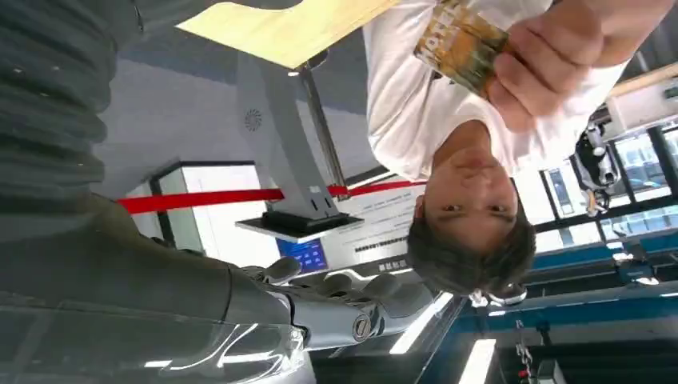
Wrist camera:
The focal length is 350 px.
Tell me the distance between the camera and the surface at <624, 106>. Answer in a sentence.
In this image, the depth of the surface at <624, 106> is roughly 2.22 m.
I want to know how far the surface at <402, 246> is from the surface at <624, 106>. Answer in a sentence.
A straight line from the surface at <402, 246> to the surface at <624, 106> would be 5.56 m long.
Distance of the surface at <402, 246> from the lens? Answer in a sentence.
The depth at the surface at <402, 246> is 7.50 m.
